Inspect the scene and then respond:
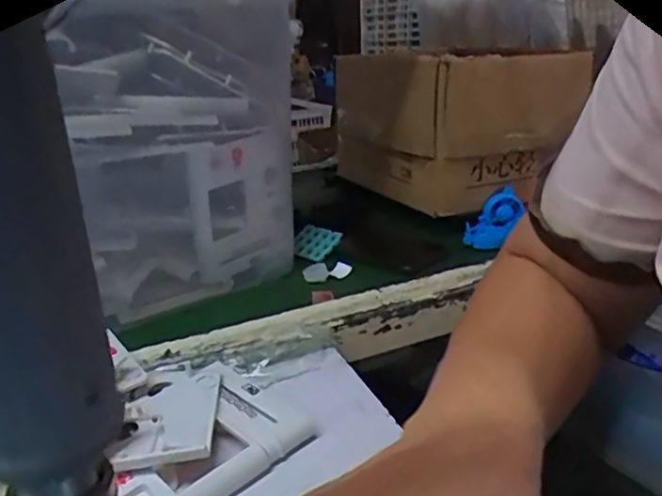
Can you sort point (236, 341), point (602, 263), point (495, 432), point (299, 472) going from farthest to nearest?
point (236, 341), point (299, 472), point (602, 263), point (495, 432)

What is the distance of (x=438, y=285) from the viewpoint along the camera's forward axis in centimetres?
61.0

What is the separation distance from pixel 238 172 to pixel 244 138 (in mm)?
34

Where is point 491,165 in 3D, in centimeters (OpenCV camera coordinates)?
(19.3, -9.9, 74.8)

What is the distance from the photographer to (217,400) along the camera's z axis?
45.7cm

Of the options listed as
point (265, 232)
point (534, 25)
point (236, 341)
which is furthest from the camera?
point (534, 25)

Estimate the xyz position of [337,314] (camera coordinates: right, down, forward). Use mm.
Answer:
(6, 61, 572)

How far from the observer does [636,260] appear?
0.331 m

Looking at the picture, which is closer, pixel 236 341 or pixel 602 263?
pixel 602 263

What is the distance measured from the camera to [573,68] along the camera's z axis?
0.762 m

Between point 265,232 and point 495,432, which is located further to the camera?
point 265,232

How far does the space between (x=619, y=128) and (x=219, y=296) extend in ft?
1.435

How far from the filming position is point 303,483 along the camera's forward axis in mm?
420

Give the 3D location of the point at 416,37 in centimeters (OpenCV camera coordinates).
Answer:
(27.9, -69.2, 203.3)

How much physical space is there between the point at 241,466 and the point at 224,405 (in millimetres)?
66

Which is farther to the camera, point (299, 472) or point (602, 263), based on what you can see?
point (299, 472)

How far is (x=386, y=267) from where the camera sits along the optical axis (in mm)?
700

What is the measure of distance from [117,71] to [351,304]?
11.81 inches

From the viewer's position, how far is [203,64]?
1.937 ft

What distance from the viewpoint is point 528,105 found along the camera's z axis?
750 mm

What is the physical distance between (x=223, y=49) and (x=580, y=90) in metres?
0.441

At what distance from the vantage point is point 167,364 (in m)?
0.513

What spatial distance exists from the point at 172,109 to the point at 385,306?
0.881 ft
